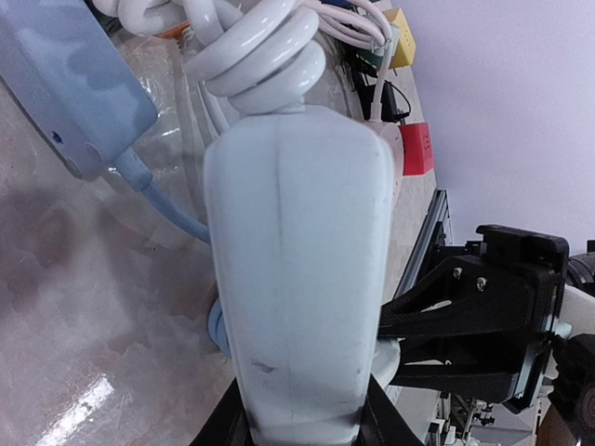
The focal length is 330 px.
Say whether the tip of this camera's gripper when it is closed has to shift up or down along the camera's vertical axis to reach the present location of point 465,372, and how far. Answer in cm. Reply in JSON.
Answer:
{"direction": "down", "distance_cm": 2.0}

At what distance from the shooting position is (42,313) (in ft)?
0.349

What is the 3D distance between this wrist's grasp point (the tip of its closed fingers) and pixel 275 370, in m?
0.036

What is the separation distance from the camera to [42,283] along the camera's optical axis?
0.353 feet

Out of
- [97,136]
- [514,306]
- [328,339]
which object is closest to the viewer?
[328,339]

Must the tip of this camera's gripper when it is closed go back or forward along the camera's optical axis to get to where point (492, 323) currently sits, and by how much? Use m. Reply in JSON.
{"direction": "forward", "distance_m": 0.029}

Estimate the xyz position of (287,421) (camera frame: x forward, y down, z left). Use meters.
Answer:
(0.071, 0.049, 0.003)

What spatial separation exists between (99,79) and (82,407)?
0.143 meters

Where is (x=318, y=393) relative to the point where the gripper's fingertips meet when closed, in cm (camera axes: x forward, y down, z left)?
(-2.7, -1.3, -0.3)

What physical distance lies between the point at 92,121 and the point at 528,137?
2.393ft

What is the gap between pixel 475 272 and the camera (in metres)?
0.146

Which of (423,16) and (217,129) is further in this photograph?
(423,16)

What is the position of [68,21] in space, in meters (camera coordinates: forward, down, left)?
(0.076, -0.068, 0.077)

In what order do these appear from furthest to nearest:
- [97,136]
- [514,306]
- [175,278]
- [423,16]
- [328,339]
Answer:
[423,16], [175,278], [514,306], [97,136], [328,339]

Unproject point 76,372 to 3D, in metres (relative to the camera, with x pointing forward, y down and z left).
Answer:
(0.116, 0.068, 0.101)

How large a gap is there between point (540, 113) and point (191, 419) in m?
0.734

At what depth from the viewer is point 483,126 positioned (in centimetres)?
59.0

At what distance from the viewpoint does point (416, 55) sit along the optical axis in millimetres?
573

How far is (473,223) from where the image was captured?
0.732m

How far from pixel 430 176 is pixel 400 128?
0.322m

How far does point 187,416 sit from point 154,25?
194 mm

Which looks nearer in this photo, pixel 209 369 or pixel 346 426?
pixel 346 426

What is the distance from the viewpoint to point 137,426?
137 mm

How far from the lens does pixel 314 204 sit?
5.2cm

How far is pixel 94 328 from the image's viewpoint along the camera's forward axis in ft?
0.415

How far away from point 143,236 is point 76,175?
4.5 cm
